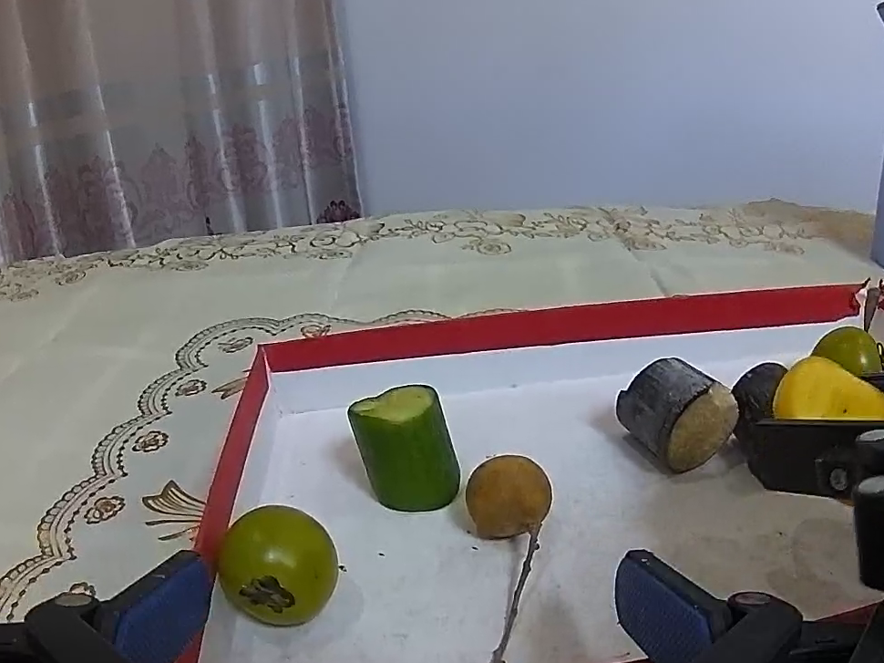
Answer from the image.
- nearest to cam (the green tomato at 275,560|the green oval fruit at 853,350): The green tomato.
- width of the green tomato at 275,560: 0.034m.
